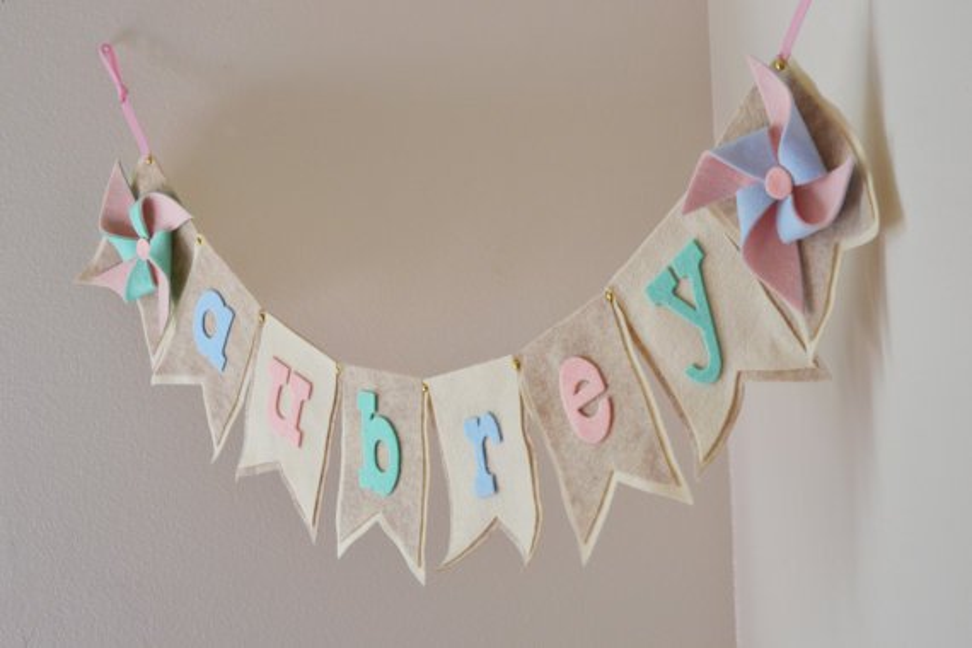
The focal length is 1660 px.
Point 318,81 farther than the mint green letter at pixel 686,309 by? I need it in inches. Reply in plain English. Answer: Behind the mint green letter at pixel 686,309, at a greater camera distance, sits point 318,81, by 11.0 inches.
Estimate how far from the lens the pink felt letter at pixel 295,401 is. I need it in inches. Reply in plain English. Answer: The pink felt letter at pixel 295,401 appears at a camera distance of 41.3 inches.
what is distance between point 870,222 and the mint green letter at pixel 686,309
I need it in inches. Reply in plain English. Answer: distance from point 870,222 to the mint green letter at pixel 686,309 is roughly 4.8 inches
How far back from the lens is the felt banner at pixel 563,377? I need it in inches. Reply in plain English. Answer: The distance from the camera to the felt banner at pixel 563,377 comes out to 37.6 inches.
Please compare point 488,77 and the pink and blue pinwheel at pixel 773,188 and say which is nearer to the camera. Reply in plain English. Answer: Between the pink and blue pinwheel at pixel 773,188 and point 488,77, the nearer to the camera turns out to be the pink and blue pinwheel at pixel 773,188.
